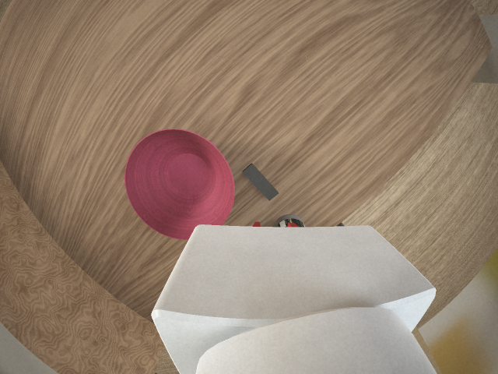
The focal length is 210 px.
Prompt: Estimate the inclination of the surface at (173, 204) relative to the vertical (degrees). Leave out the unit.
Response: 41

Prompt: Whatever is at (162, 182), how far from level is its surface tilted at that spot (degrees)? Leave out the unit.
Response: 47

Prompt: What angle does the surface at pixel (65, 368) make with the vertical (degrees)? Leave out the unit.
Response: 0

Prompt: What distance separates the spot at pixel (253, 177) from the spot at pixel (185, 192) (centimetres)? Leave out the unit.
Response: 11

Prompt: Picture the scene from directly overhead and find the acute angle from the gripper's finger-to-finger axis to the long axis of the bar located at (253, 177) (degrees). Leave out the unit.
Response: 47

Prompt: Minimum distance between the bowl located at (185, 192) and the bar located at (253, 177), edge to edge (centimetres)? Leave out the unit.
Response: 3

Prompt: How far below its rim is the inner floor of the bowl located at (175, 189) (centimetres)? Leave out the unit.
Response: 6

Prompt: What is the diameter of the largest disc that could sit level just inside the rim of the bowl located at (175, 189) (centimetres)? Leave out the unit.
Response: 15

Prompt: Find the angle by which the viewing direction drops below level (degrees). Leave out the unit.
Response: 69

